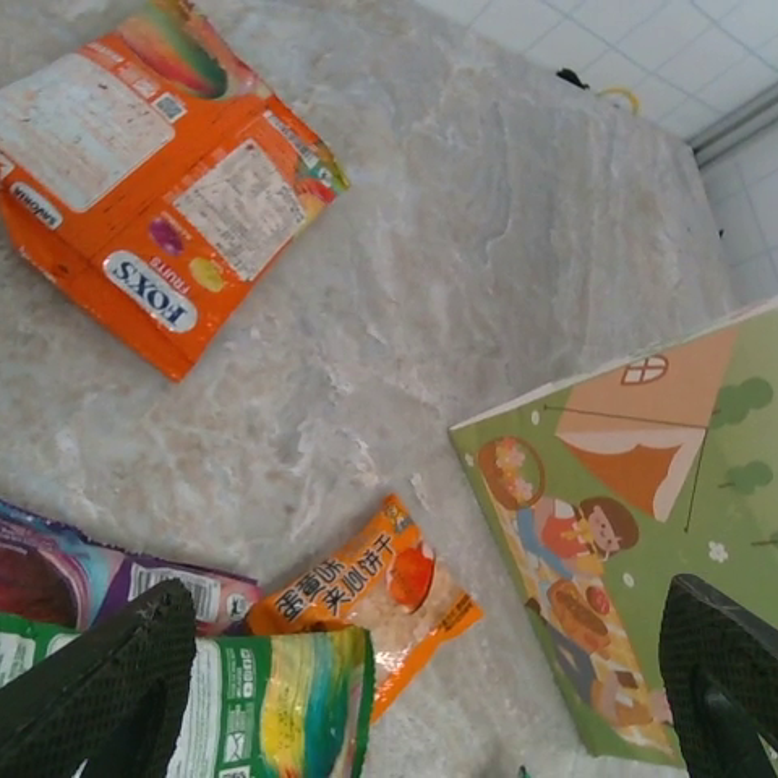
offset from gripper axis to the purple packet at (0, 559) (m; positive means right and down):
(-0.138, 0.069)
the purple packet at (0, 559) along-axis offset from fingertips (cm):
8.6
